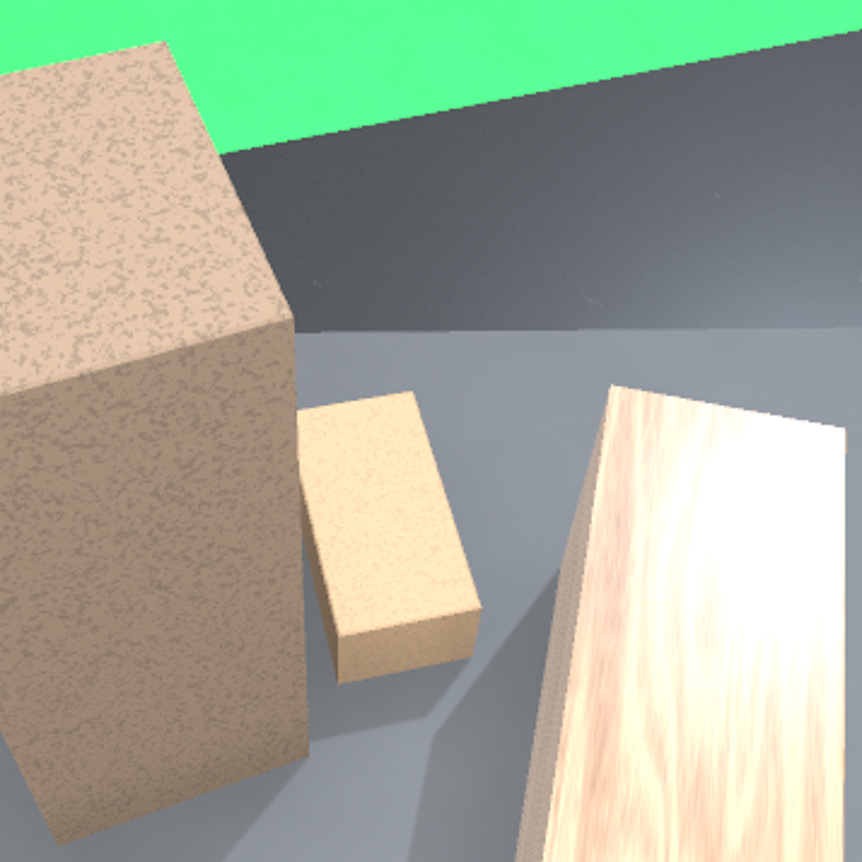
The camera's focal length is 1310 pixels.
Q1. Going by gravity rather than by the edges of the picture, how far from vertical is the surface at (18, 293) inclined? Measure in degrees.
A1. 90°

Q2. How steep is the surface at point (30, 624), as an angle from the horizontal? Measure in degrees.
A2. 90°

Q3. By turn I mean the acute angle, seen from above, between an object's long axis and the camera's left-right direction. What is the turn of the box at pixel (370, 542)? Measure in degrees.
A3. 75°

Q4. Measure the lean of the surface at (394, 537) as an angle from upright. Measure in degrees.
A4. 90°

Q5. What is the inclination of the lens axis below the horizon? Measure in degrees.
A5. 53°

